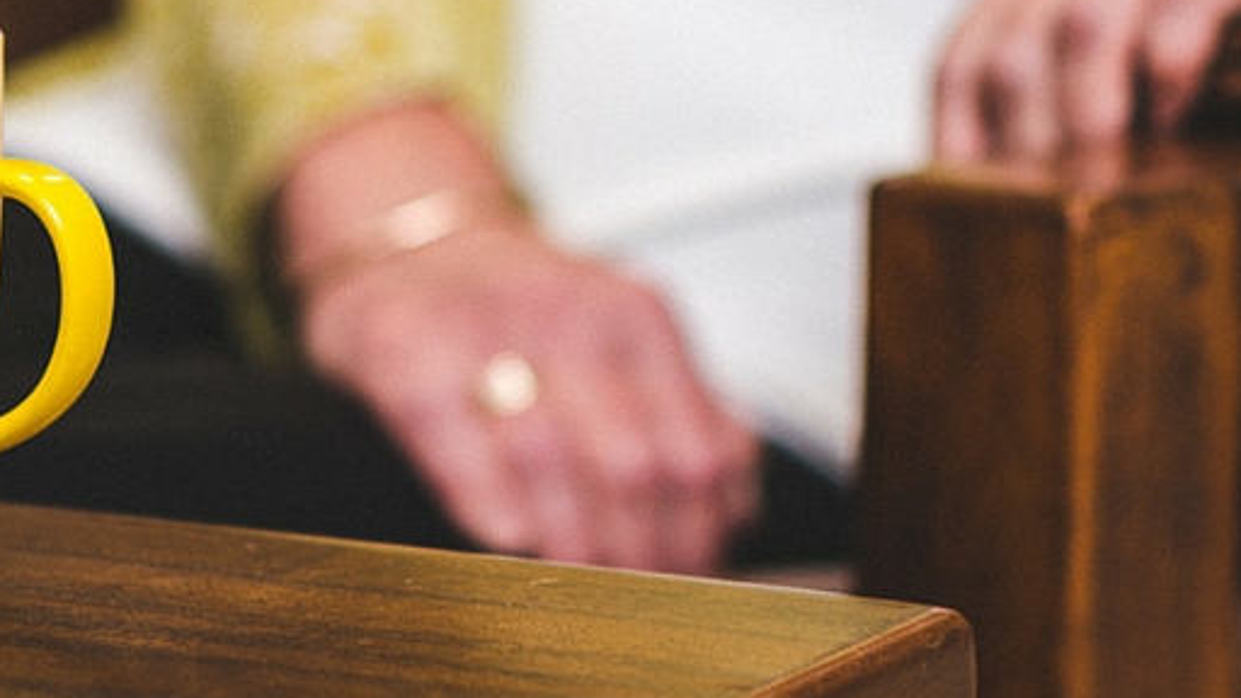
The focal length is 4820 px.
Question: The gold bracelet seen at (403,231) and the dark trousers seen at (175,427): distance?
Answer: 0.5 feet

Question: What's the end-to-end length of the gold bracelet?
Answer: 0.2 feet

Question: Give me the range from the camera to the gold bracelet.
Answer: 4.2 feet

